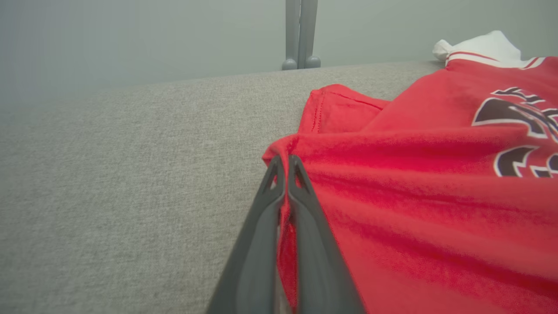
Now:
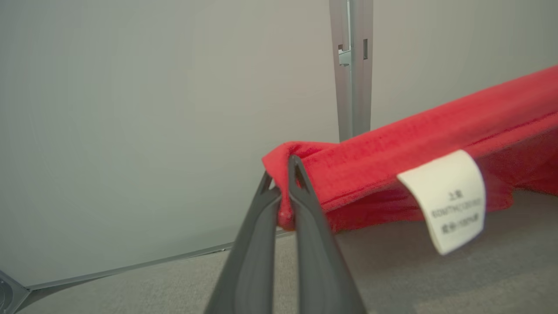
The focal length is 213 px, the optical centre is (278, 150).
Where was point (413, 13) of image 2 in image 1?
out of view
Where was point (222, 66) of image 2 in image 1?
out of view
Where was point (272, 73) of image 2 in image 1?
out of view
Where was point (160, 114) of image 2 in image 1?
out of view
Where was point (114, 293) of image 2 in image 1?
[66, 102]
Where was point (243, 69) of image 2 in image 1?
out of view
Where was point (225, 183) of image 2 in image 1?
[173, 71]
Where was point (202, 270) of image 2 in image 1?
[140, 87]
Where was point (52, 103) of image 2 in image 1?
out of view
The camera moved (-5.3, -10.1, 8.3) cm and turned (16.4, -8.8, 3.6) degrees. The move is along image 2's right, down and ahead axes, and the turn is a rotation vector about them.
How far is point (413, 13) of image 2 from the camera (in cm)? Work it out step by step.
In image 1: out of view, so can't triangulate
Depth ≈ 35.4 cm
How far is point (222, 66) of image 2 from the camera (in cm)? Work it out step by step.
In image 1: out of view, so can't triangulate
Depth ≈ 36.5 cm
